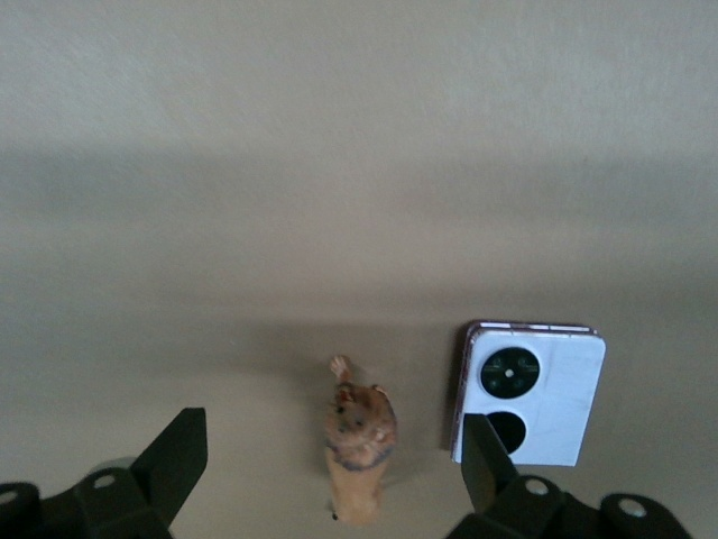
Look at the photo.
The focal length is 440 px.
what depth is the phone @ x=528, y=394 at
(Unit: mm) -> Estimated at 233 millimetres.
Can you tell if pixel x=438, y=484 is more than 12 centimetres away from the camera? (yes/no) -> Yes
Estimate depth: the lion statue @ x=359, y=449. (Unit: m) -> It's 0.178 metres away.
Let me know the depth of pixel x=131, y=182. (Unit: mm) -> Somewhere near 211 millimetres.
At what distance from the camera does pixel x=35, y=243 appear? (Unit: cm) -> It's roughly 21.9 centimetres from the lens.
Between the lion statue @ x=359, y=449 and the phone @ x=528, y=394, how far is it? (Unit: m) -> Around 0.107 metres, point to point.
